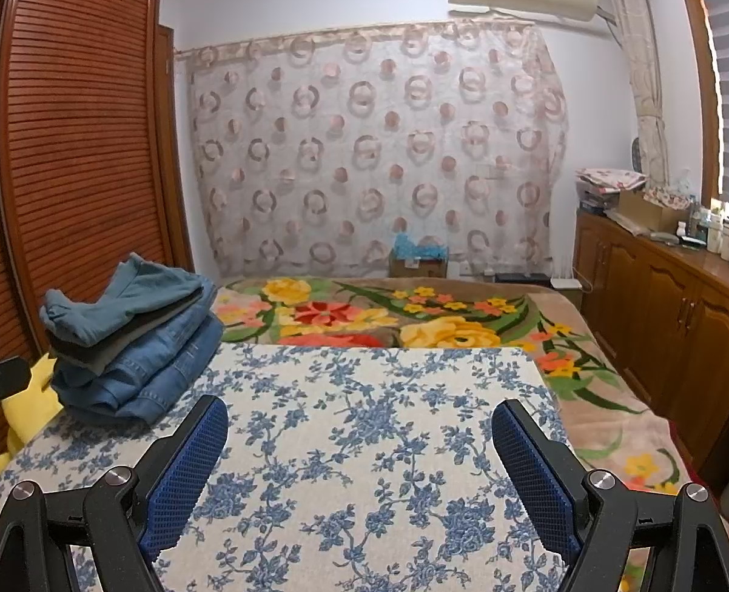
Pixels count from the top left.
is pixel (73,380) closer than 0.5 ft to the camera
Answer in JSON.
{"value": false}
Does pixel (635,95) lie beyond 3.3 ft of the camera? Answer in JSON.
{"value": true}
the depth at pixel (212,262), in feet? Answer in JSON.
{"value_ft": 7.9}
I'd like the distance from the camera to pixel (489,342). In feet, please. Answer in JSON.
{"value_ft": 3.6}
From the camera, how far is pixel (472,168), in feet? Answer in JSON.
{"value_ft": 6.6}
